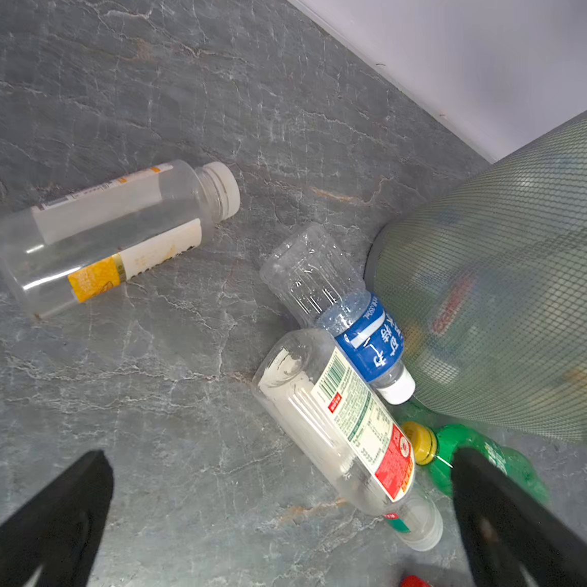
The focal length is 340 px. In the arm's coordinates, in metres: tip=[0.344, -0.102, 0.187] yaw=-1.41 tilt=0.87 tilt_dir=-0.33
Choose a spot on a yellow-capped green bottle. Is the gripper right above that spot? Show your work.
Yellow-capped green bottle: at (436, 445)
Spot straight below the gripper: (152, 416)
Offset right in the picture ≈ 0.245 m
Offset up in the picture ≈ -0.033 m
Picture right, in the arm's axes = (cos(yaw), sin(yaw)) = (cos(-1.41), sin(-1.41)) = (0.160, -0.987)
Picture up, in the arm's axes = (-sin(yaw), cos(yaw)) = (0.987, 0.160)
Move = offset right × picture right + offset up × picture up = 0.245 × (0.160, -0.987) + (-0.033) × (0.987, 0.160) = (0.007, -0.247) m
New position = tip + move = (0.344, -0.102) + (0.007, -0.247) = (0.351, -0.349) m
Length of the move = √(0.007² + (-0.247)²) = 0.247 m
Lined up (within 0.02 m)? 0.247 ≥ 0.02, so no
